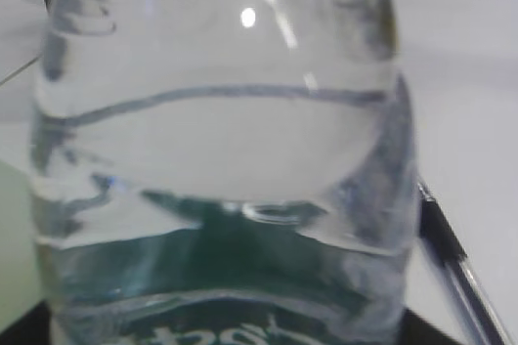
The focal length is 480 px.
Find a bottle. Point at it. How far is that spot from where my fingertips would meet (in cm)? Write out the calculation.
Where the fingertips would meet: pixel (218, 270), depth ≈ 12.0 cm
Bottle: pixel (224, 194), depth ≈ 22.5 cm
Ahead = object depth - fingertip depth = 22.5 - 12.0 = 10.5 cm
Right of the fingertips ≈ 0.5 cm
Down from the fingertips ≈ -0.8 cm
Distance = √(ahead² + right² + down²) = √(10.5² + 0.5² + (-0.8)²) = 10.5 cm
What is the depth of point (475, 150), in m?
0.26
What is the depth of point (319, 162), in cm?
24.8
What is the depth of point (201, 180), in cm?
23.2
